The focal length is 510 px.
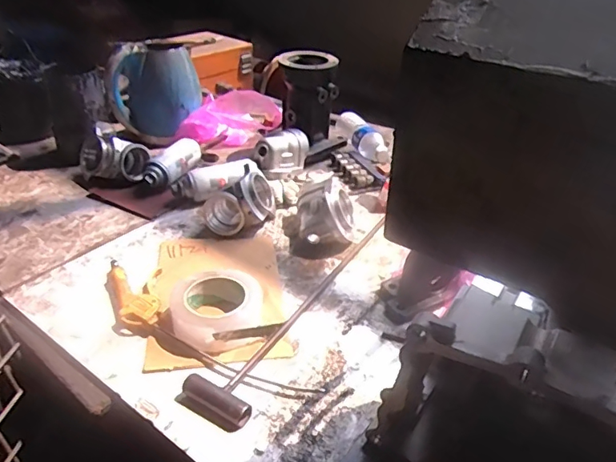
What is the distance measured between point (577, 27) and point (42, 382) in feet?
2.449

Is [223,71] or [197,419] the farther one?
[223,71]

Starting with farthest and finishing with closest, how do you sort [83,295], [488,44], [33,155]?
[33,155] > [83,295] > [488,44]

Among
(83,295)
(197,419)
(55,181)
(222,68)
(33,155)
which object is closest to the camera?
(197,419)

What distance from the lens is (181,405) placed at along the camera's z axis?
59.6cm

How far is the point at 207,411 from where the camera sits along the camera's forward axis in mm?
571

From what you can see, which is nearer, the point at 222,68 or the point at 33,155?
the point at 33,155

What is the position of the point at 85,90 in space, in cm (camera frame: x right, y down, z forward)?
(-46.5, -29.3, 107.1)

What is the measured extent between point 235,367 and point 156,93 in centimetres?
76.3

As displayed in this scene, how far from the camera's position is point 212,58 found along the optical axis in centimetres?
134.6

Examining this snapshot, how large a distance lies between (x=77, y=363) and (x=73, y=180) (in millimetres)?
510

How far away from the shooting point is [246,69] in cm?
144.1

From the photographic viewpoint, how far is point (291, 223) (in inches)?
36.12

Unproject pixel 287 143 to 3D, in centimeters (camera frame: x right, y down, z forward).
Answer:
(-4.0, -17.6, 102.8)

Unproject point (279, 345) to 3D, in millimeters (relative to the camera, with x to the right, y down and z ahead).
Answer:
(-37, 149, 663)

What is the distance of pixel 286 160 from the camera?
101.7 centimetres

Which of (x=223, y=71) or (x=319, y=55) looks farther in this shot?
(x=223, y=71)

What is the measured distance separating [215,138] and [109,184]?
0.289 m

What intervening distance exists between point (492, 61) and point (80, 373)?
2.024 feet

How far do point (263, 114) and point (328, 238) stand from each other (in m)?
0.552

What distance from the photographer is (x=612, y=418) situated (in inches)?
12.84

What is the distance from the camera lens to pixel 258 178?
2.981ft

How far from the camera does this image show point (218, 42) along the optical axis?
1397 millimetres
